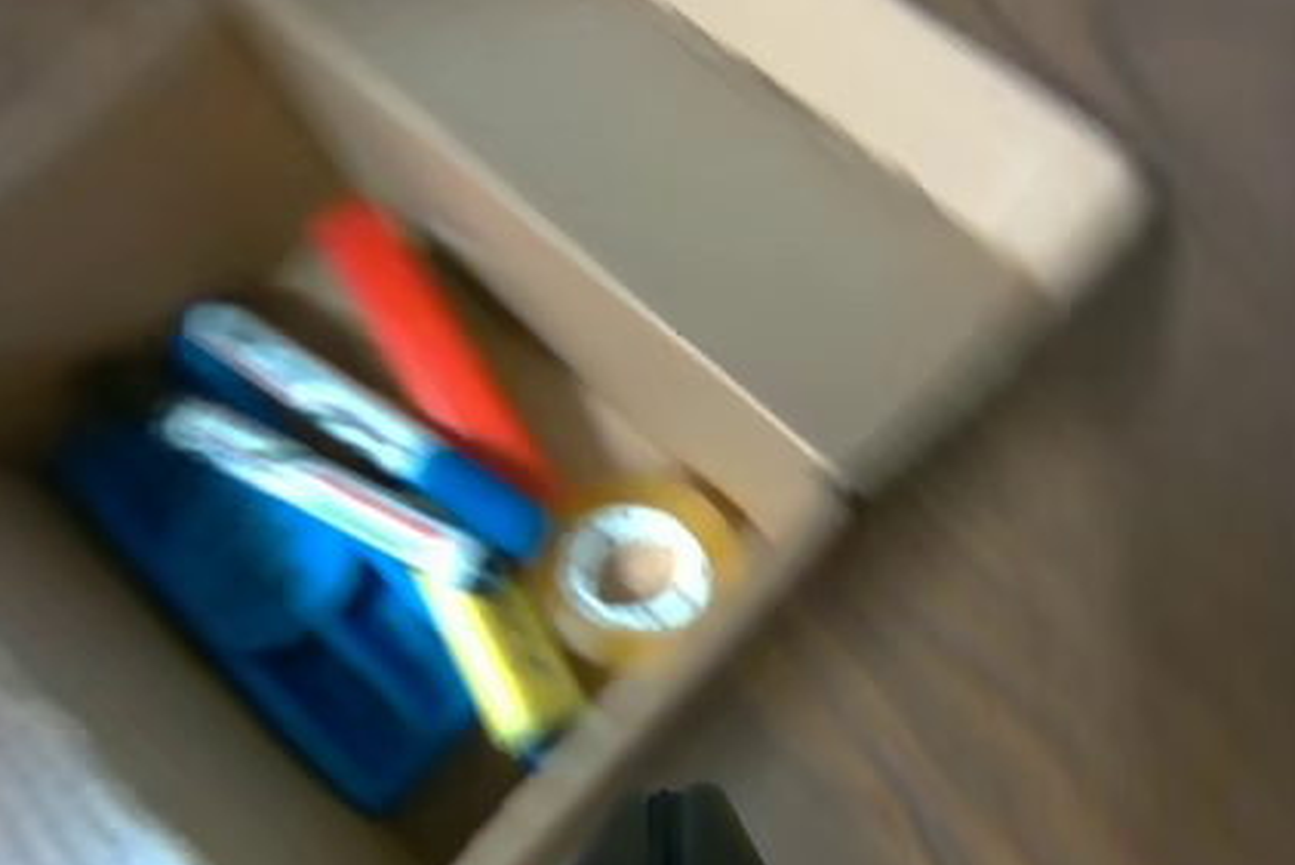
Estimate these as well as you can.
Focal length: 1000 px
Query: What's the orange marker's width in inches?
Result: about 0.9 inches
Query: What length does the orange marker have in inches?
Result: about 3.6 inches
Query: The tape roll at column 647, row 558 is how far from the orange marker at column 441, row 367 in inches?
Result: about 3.0 inches
